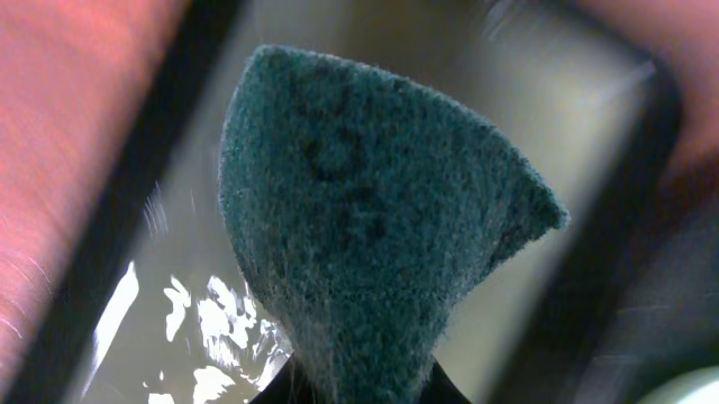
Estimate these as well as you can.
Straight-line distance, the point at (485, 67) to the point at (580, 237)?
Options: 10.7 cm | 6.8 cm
10.7 cm
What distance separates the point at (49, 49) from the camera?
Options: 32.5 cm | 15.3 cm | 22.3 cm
15.3 cm
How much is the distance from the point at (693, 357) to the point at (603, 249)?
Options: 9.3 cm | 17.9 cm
9.3 cm
